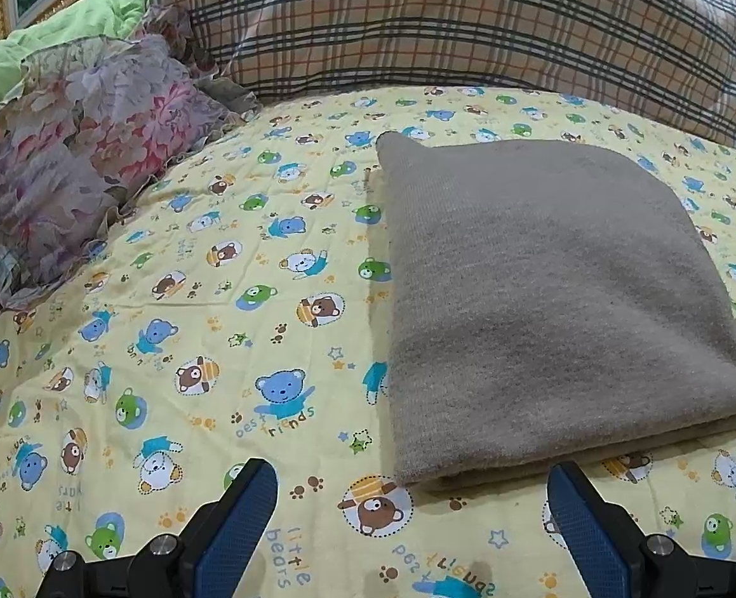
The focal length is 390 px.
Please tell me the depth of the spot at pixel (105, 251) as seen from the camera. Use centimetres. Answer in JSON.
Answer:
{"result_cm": 36.1}
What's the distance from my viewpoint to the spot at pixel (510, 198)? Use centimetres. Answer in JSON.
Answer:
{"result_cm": 24.2}
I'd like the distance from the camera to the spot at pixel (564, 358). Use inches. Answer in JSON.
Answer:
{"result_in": 6.8}
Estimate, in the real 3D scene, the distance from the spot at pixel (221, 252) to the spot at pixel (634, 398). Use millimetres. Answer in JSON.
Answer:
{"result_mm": 325}
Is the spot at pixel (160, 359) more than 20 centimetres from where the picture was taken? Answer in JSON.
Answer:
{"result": true}
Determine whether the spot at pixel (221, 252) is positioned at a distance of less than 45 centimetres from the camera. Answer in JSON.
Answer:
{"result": true}
